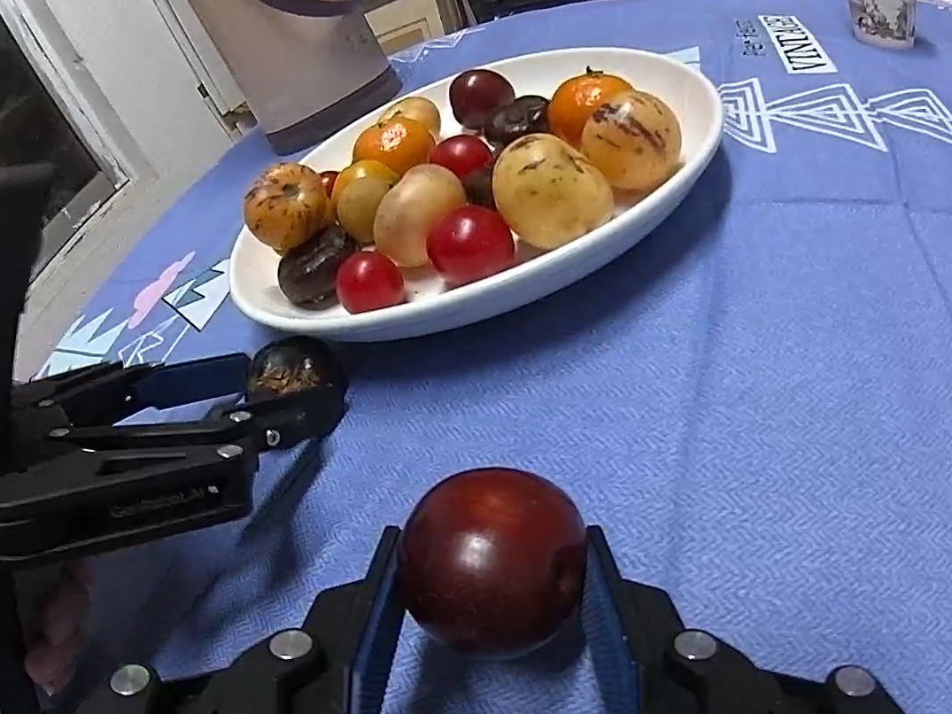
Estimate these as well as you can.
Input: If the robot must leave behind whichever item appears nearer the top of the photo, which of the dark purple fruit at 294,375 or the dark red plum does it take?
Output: The dark red plum.
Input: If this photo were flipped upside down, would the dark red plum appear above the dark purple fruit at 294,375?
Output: Yes.
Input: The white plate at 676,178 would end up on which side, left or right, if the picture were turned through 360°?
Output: Right.
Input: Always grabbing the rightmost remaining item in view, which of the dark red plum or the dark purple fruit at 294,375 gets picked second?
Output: The dark purple fruit.
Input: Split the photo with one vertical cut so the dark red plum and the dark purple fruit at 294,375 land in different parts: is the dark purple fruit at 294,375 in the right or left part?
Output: Left.
